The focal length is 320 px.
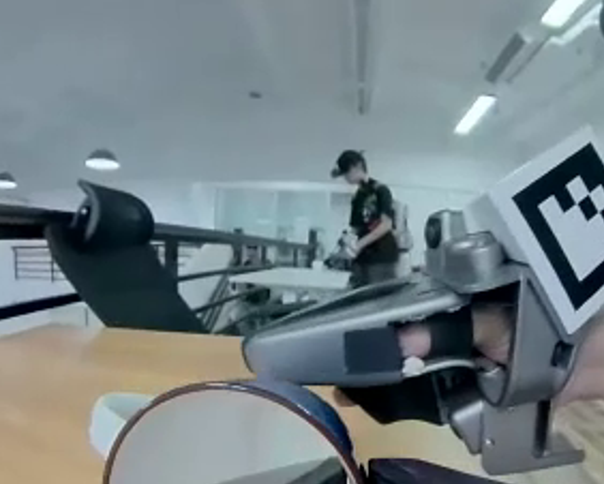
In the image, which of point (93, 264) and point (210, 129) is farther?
point (210, 129)

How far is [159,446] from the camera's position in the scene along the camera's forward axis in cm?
10.7

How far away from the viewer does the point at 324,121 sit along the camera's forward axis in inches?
208.08

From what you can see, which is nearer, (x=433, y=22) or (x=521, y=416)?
(x=521, y=416)

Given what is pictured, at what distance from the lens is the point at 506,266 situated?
112 millimetres

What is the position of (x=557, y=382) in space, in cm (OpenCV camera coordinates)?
(10.3, 5.4, 9.7)

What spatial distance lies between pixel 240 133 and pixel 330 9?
2462mm

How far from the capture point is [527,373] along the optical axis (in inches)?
3.95

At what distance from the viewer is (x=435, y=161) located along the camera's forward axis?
17.506 ft

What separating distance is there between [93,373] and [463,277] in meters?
0.474

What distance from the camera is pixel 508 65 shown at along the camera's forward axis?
2610 millimetres

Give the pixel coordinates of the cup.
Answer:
[223,455]

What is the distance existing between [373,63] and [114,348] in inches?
175.95

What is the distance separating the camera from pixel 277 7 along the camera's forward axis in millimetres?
3172

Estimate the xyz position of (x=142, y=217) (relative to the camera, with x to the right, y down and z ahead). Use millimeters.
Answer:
(-485, -84, 967)

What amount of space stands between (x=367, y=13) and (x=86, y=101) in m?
4.018

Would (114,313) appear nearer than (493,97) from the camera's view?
Yes

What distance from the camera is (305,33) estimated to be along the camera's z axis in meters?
3.577
